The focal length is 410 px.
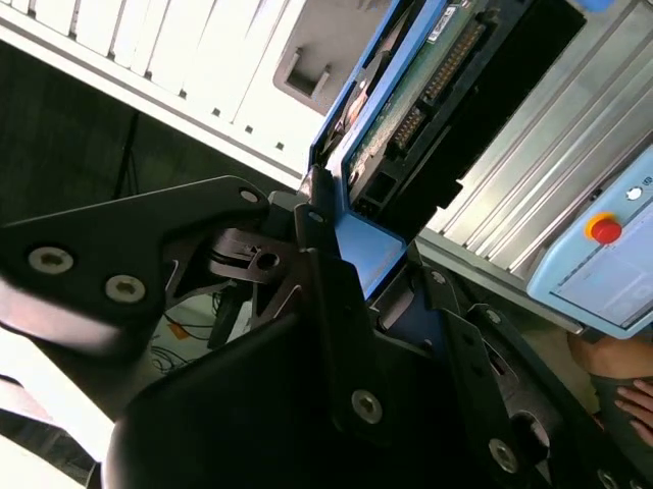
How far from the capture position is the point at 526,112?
0.45m

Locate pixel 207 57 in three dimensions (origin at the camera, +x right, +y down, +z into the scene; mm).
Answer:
(-124, -193, 422)

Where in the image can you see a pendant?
(603, 256)

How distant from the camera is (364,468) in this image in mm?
64

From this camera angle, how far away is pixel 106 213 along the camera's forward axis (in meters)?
0.08

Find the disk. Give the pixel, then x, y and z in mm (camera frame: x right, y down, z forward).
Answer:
(409,111), at (26, -40, 124)

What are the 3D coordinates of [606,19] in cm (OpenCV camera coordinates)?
(28.0, -22.1, 39.8)

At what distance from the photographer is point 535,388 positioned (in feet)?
0.34

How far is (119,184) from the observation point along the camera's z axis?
1.15 meters

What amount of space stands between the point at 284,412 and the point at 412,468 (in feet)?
0.08

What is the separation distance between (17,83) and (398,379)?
155.3 centimetres

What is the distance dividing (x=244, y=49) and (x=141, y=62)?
0.366 ft

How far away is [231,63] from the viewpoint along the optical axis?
42.5cm

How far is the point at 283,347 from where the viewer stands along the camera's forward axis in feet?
0.26

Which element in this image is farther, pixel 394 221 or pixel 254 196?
pixel 394 221

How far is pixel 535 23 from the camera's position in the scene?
107 mm

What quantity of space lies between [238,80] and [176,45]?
7.1 cm

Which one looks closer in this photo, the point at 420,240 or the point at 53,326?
the point at 53,326

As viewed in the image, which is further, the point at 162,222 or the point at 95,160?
the point at 95,160
